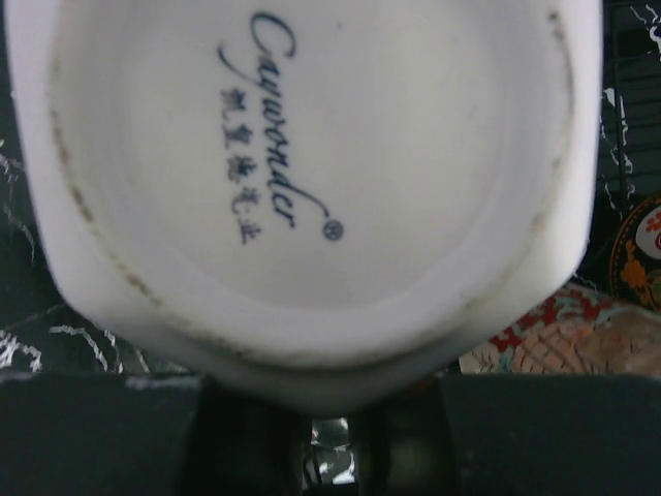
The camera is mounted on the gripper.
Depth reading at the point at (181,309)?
Roughly 0.064 m.

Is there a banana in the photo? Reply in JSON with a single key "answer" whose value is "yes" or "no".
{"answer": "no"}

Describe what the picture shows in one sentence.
A white ceramic piece with blue brand lettering on its underside is held up close to the camera above a dark, white-veined surface, with patterned items at the right.

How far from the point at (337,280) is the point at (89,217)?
roughly 0.041 m

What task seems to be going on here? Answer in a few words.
Picking up a white ceramic piece

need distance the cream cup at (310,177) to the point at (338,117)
About 0.012 m, straight-line.

